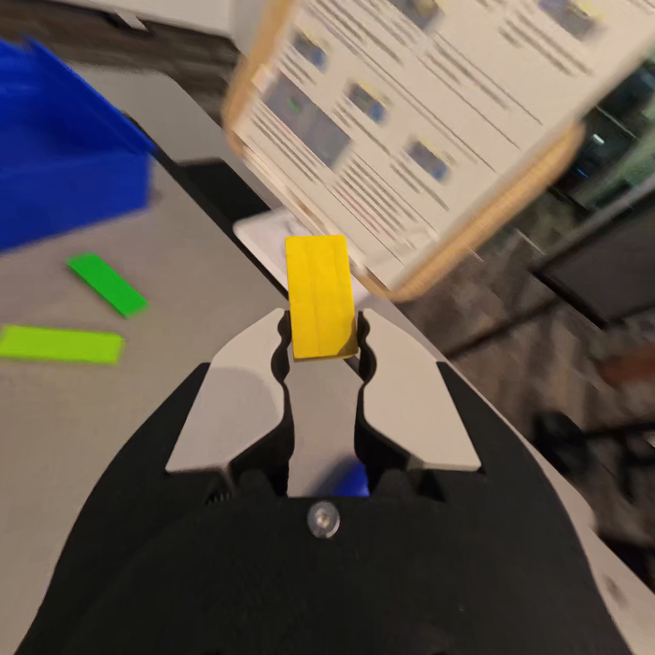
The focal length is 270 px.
Input: Can you tell how far the spot at (654, 76) is from the camera? (in centimeters) No need to be exact.
Output: I'd estimate 380 cm.
Input: Which of the spot at (478, 437) and the spot at (520, 73) is at the greater distance from the camera?
Output: The farther one is the spot at (520, 73).
Input: How far is the spot at (188, 335) from me, looking through this camera? (in centimeters) No need to be exact.
Output: 34 cm or so.
Input: Tell me the distance from the viewpoint to the spot at (437, 439). (in centimeters) No need to be exact.
Output: About 7 cm from the camera.
Input: What's the additional depth of the spot at (324, 140) compared with the spot at (543, 514)? (in centimeters) No need to be exact.
Output: 25 cm.
Input: What's the spatial distance between the spot at (520, 73) and the spot at (654, 76)? (in centimeters) No need to be exact.
Output: I'd say 652 cm.
